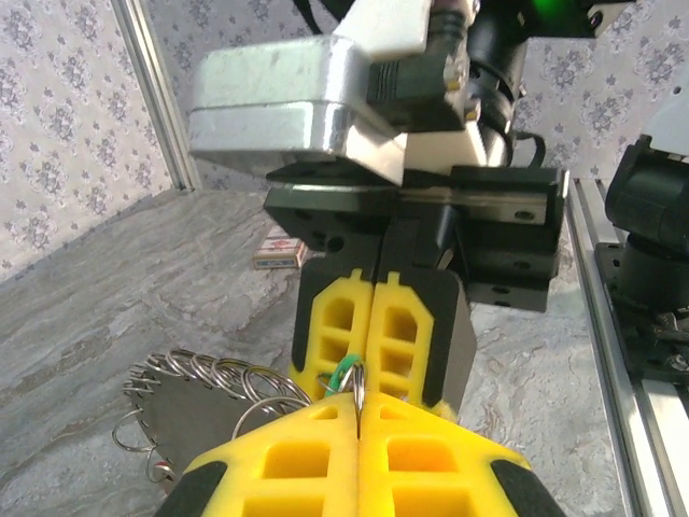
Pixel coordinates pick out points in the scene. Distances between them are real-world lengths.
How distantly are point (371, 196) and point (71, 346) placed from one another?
43.7 centimetres

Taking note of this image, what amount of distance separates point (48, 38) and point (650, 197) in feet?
2.61

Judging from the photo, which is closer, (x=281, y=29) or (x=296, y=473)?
(x=296, y=473)

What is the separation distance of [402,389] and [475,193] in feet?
0.21

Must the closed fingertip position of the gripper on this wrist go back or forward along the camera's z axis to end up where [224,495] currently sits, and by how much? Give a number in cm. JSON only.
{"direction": "back", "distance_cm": 3.7}

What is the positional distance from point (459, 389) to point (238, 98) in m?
0.11

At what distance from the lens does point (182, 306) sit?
0.48 m

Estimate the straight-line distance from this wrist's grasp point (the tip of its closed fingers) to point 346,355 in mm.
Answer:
39

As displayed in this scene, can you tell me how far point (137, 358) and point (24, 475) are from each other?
0.12 meters

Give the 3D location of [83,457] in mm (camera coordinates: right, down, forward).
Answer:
(-205, 152, 322)

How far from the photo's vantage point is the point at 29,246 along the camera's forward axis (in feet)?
2.02

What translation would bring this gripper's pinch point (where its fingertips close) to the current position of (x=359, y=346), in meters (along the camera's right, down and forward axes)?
(0.002, -0.008, 0.038)

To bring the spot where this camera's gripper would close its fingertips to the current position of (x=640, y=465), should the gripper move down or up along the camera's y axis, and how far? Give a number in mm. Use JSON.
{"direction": "down", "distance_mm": 99}

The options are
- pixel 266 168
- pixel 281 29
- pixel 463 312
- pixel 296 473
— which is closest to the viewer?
pixel 296 473

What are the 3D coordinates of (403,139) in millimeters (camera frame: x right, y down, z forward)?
(14, -31, 110)

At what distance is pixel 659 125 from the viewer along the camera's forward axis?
1.039ft

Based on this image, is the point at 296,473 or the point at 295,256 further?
the point at 295,256

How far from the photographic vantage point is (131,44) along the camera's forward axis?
74.9cm

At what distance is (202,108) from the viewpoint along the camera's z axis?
0.10 meters

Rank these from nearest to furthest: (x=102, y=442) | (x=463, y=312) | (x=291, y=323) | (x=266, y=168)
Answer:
(x=266, y=168) → (x=463, y=312) → (x=102, y=442) → (x=291, y=323)

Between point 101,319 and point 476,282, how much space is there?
0.46 m

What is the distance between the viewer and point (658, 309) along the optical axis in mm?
367

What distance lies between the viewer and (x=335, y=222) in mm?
148

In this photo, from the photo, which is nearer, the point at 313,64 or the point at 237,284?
the point at 313,64

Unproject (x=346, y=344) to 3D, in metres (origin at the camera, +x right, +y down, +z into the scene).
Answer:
(-0.001, 0.027, 0.135)

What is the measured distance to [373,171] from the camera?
104 mm

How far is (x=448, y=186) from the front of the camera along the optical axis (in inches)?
5.35
